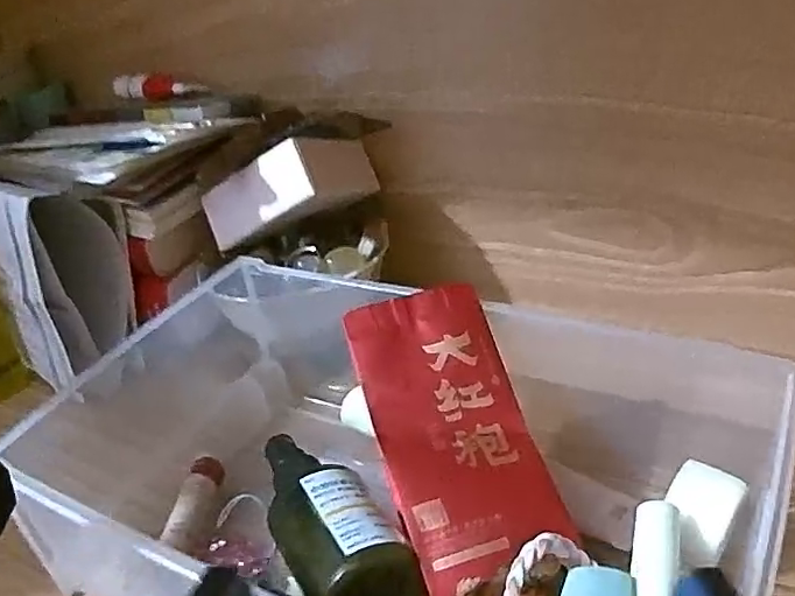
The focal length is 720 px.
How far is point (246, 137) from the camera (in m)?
0.349
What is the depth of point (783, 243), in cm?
33.6
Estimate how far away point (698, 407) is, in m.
0.270
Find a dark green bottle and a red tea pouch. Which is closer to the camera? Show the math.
Dark green bottle: at (352, 565), depth ≈ 22.5 cm
Red tea pouch: at (469, 475), depth ≈ 25.2 cm
Comparison: 22.5 < 25.2
Closer to the camera: dark green bottle
